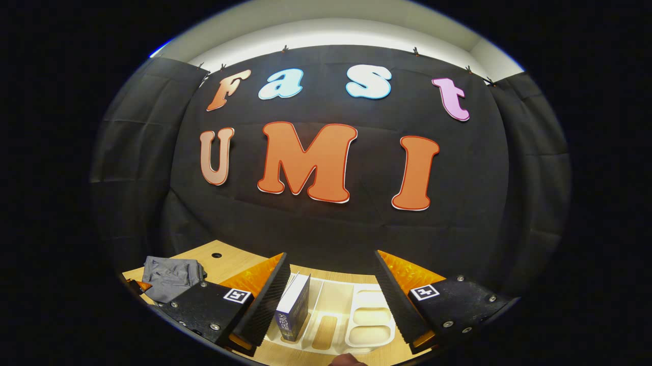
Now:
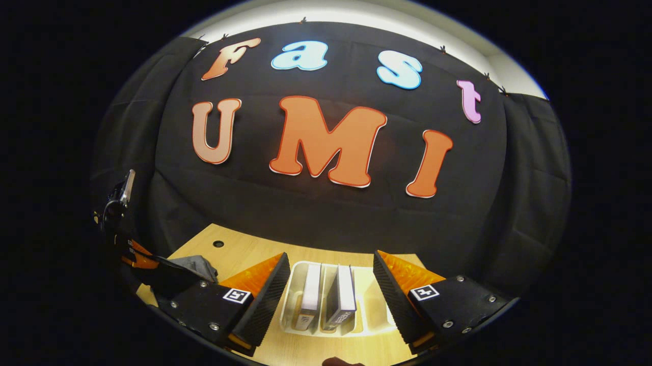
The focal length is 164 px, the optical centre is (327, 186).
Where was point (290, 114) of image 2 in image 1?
[271, 138]
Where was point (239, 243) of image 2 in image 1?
[236, 257]
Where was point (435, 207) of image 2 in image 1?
[432, 220]
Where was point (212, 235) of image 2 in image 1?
[213, 248]
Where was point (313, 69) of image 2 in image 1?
[290, 96]
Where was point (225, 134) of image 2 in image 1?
[224, 159]
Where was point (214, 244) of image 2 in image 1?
[212, 255]
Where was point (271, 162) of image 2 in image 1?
[259, 182]
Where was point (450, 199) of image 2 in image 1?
[450, 209]
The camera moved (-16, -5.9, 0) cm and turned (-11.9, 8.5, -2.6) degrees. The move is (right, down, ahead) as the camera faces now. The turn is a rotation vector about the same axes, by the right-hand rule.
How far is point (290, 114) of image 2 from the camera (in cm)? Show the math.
Match in image 1: (271, 138)
Lens distortion: too large to triangulate
Estimated depth: about 50.3 cm
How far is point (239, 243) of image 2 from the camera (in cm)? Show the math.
Match in image 1: (236, 257)
Lens distortion: too large to triangulate
Estimated depth: about 66.5 cm
